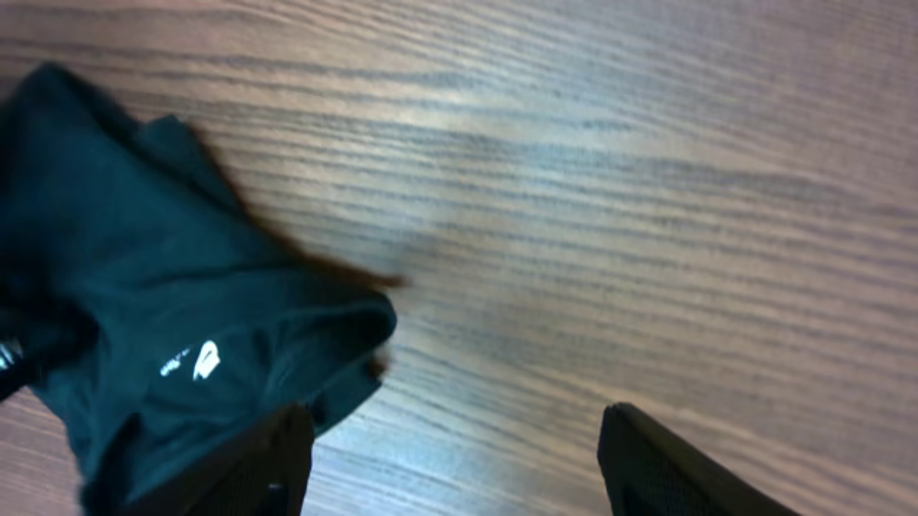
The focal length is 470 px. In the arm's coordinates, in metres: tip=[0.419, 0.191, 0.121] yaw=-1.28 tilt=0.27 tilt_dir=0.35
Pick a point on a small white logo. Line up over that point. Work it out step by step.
Small white logo: pixel (208, 359)
Going straight down, the gripper lands at: (460, 287)
Error right in the picture ≈ -0.115 m
Error up in the picture ≈ -0.031 m
Picture right, in the arm's axes = (cos(yaw), sin(yaw)) = (cos(-1.28), sin(-1.28)) = (0.287, -0.958)
Picture up, in the arm's axes = (-sin(yaw), cos(yaw)) = (0.958, 0.287)
Move = error right * picture right + error up * picture up = -0.115 * (0.287, -0.958) + (-0.031) * (0.958, 0.287) = (-0.063, 0.101) m
New position = tip + move = (0.419, 0.191) + (-0.063, 0.101) = (0.356, 0.292) m
Distance to move = sqrt((-0.063)^2 + 0.101^2) = 0.119 m
Lined up to begin with (within 0.02 m)? 0.119 >= 0.02, so no
